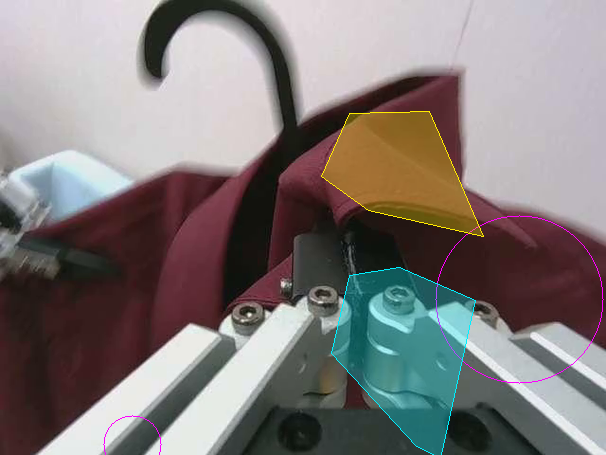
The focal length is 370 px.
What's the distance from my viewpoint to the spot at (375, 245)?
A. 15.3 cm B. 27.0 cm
A.
